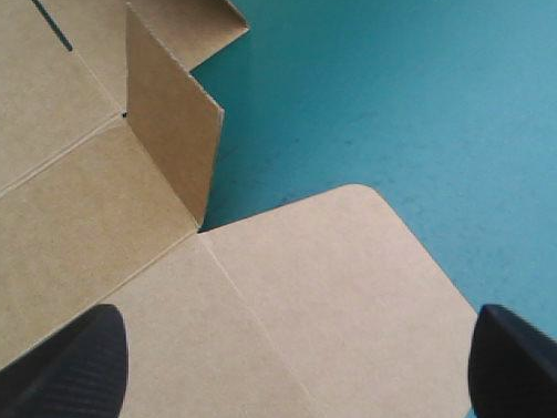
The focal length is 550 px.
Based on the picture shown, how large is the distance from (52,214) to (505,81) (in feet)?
0.960

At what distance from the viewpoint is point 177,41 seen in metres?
0.366

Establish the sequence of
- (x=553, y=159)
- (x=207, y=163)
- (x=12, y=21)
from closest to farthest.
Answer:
1. (x=207, y=163)
2. (x=553, y=159)
3. (x=12, y=21)

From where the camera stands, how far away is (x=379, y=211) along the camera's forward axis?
1.069 ft

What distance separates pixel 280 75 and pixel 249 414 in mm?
206

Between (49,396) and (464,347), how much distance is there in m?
0.258

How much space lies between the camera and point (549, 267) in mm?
310

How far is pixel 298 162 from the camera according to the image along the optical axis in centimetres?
33.8

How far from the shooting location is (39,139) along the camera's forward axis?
0.351 meters

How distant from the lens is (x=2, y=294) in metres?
0.324

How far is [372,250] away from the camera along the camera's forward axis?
0.320 m

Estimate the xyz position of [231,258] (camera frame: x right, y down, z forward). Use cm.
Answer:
(-2.7, 2.9, 32.3)

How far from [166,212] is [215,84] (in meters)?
0.090

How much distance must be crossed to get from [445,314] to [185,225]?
0.159 m

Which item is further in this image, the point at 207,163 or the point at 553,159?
the point at 553,159

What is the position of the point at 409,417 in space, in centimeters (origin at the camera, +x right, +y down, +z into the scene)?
(7.0, 11.1, 29.3)

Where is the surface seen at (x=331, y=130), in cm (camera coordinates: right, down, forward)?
(3.3, -4.9, 34.2)

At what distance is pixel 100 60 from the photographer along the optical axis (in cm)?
36.5

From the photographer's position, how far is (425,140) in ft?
1.103

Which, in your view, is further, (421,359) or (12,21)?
(12,21)

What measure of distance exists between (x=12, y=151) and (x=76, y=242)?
7.5cm

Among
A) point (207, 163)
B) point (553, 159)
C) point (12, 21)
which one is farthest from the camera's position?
point (12, 21)
